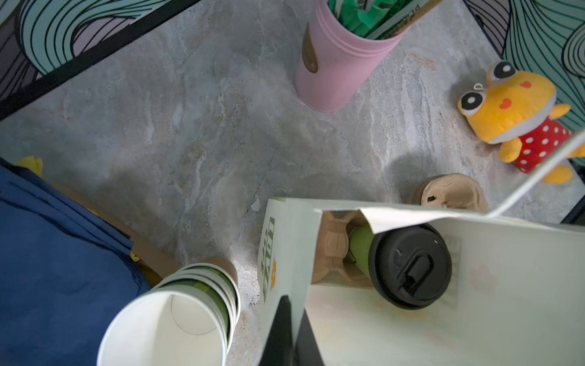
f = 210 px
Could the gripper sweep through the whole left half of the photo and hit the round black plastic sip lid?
no

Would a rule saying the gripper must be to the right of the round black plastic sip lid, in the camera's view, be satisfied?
no

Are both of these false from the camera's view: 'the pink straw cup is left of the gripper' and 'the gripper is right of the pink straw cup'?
yes

